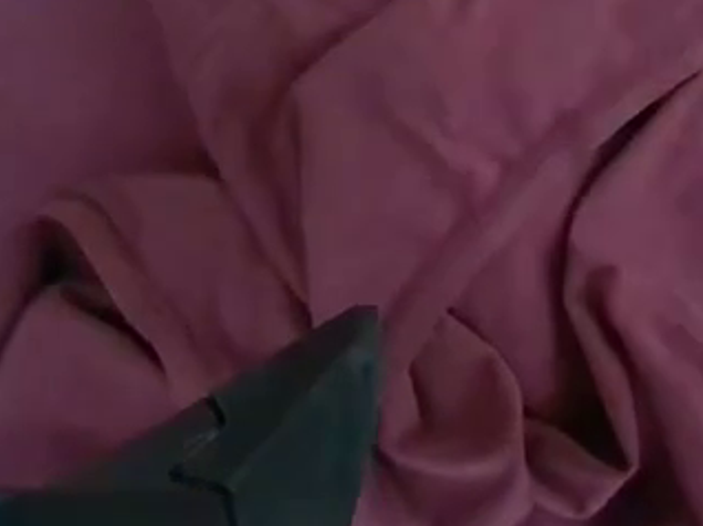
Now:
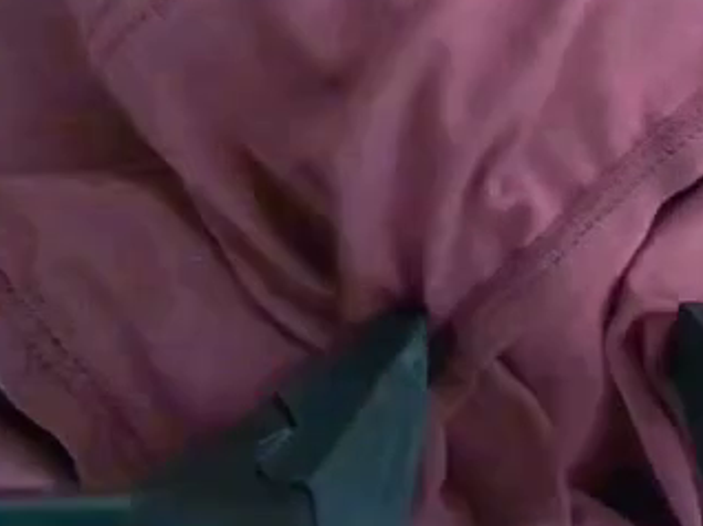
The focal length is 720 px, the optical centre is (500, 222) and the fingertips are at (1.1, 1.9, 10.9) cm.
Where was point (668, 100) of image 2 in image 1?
[571, 99]
